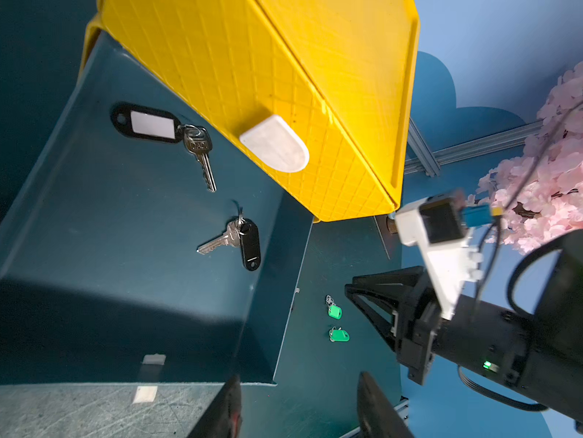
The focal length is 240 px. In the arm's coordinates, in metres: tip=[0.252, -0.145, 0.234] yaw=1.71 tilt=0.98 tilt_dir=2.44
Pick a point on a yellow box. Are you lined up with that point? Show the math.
Yellow box: at (310, 61)
Where the gripper would land if it went straight down: (147, 311)
Gap right in the picture ≈ 0.004 m
Gap up in the picture ≈ 0.124 m
Picture right, in the arm's axes = (cos(yaw), sin(yaw)) = (cos(1.71), sin(1.71)) = (-0.139, 0.990)
Picture up, in the arm's axes = (-sin(yaw), cos(yaw)) = (-0.990, -0.139)
Move = gap right × picture right + gap up × picture up = 0.004 × (-0.139, 0.990) + 0.124 × (-0.990, -0.139) = (-0.123, -0.013) m
Target = tip + move = (0.252, -0.145) + (-0.123, -0.013) = (0.129, -0.158) m
Length of the move = √((-0.123)² + (-0.013)²) = 0.124 m
Lined up (within 0.02 m)? 0.124 ≥ 0.02, so no
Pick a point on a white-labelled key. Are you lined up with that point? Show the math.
White-labelled key: at (230, 236)
Where the gripper would land if it went straight down: (147, 311)
Gap right in the picture ≈ 0.067 m
Gap up in the picture ≈ 0.065 m
Picture right, in the arm's axes = (cos(yaw), sin(yaw)) = (cos(1.71), sin(1.71)) = (-0.139, 0.990)
Picture up, in the arm's axes = (-sin(yaw), cos(yaw)) = (-0.990, -0.139)
Move = gap right × picture right + gap up × picture up = 0.067 × (-0.139, 0.990) + 0.065 × (-0.990, -0.139) = (-0.074, 0.057) m
Target = tip + move = (0.252, -0.145) + (-0.074, 0.057) = (0.178, -0.088) m
Length of the move = √((-0.074)² + 0.057²) = 0.093 m
Lined up (within 0.02 m)? 0.093 ≥ 0.02, so no
